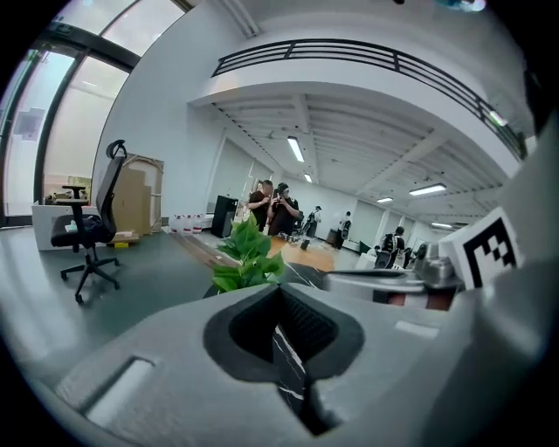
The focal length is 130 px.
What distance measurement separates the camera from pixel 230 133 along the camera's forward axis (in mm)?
2856

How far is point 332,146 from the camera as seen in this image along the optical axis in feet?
8.86

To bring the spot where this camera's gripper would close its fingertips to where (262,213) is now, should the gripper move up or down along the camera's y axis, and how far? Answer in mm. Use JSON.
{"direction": "up", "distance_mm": 193}

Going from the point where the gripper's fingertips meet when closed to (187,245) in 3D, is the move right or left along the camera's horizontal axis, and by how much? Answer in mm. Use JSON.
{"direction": "left", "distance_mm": 1551}

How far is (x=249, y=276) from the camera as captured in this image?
11.63 inches

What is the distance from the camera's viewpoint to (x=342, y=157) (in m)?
3.06

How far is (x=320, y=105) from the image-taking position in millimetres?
1534

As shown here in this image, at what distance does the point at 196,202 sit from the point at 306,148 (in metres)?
3.07

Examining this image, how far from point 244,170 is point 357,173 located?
3655 mm

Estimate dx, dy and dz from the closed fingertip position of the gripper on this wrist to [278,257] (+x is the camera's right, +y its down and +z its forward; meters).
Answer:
(-0.011, 0.035, 0.199)

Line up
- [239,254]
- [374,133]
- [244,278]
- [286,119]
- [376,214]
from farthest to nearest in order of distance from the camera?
[376,214], [286,119], [374,133], [239,254], [244,278]

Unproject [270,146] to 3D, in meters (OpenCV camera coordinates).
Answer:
(-0.294, -2.428, 3.913)

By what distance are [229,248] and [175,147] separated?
2.64 metres

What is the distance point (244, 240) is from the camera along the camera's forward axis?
34.8 cm

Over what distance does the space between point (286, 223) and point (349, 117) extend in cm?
198.0

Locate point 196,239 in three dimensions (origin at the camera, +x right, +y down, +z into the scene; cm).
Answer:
(-166.2, 36.8, 236.5)

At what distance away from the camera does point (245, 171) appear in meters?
4.25

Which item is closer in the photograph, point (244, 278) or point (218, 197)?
point (244, 278)

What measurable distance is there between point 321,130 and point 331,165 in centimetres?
188.3

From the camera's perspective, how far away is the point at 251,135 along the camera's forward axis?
3.42m

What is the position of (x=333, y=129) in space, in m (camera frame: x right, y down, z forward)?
(0.992, -1.698, 2.050)

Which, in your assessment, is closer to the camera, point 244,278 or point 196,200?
point 244,278

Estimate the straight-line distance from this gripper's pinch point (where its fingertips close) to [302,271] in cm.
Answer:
65.4

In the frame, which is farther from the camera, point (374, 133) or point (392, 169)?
point (392, 169)

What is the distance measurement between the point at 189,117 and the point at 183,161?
2.820 feet

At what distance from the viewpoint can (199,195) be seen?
274.9 cm

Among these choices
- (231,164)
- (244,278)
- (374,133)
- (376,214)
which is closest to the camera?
(244,278)
